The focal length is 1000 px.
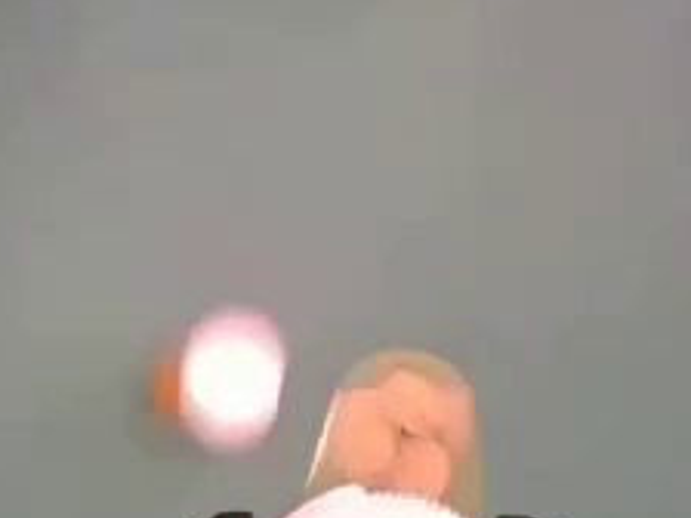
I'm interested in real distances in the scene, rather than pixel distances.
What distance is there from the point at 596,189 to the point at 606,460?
0.340 ft

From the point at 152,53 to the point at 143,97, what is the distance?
0.049 ft

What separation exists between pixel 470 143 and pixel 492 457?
0.379 ft

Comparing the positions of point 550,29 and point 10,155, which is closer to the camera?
point 10,155

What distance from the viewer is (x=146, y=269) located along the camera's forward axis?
1.074 ft

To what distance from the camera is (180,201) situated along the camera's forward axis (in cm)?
33.5

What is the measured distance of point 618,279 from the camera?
39.3cm

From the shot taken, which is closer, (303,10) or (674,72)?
(303,10)

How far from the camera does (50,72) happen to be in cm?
32.4

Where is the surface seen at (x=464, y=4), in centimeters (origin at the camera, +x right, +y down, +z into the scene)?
(4.3, -9.2, 38.3)

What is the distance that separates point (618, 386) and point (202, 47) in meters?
0.199

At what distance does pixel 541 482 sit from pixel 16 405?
19.1 cm

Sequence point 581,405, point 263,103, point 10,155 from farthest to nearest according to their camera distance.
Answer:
point 581,405, point 263,103, point 10,155

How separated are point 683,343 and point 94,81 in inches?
9.59

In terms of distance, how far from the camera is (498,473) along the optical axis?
365 millimetres

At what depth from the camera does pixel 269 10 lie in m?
0.355

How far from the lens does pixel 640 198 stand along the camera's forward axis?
40.0 centimetres

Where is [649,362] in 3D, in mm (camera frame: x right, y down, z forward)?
(118, 41, 394)

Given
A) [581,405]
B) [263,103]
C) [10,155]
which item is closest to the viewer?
[10,155]

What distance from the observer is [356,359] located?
35.0cm

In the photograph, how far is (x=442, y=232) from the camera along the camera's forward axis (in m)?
0.368

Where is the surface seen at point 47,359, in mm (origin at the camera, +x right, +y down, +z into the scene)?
(-95, 32, 312)

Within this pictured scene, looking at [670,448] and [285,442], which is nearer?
[285,442]
